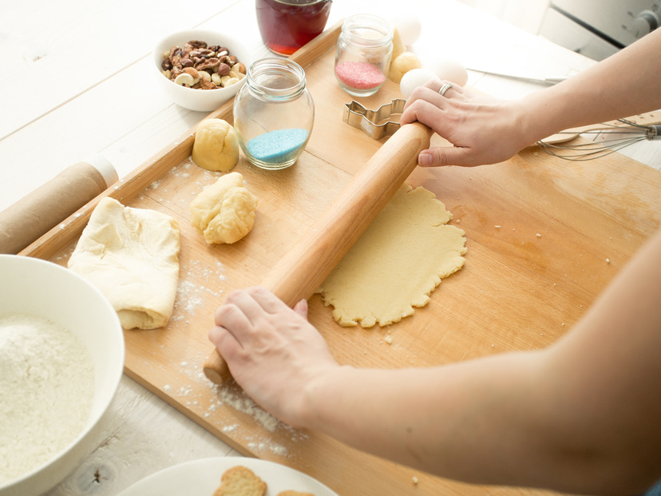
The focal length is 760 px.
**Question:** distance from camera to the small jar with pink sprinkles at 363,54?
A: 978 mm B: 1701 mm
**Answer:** A

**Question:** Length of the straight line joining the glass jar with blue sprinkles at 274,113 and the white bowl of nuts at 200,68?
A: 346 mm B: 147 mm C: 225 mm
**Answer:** B

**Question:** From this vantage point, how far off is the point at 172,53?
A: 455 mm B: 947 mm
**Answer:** B

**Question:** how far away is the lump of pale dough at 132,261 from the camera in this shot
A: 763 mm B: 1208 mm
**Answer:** A

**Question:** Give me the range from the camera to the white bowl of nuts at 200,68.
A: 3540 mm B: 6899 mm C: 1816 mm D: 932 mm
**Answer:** D

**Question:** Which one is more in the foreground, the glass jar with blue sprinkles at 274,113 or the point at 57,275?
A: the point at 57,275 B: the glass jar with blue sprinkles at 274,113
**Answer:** A

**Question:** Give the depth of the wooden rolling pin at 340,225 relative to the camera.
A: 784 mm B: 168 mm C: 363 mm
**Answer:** A

